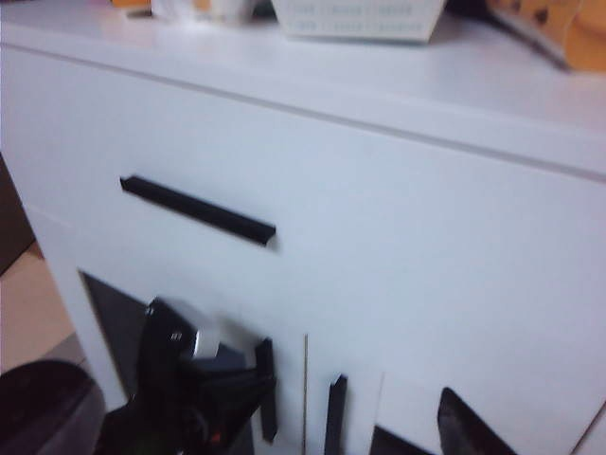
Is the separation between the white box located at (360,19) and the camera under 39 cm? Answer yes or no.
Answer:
yes
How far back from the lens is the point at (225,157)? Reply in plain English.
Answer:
The z-distance from the camera to the point at (225,157) is 30.4 cm.
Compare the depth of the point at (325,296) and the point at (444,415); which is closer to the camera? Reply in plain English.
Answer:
Depth-wise, of the point at (325,296) and the point at (444,415), the nearer is the point at (444,415).
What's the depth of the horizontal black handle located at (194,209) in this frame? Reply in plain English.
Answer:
Along the camera's viewing axis, the horizontal black handle located at (194,209) is 33.4 cm out.
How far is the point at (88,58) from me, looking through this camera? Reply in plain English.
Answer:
Looking through the camera, the point at (88,58) is about 32.9 cm away.
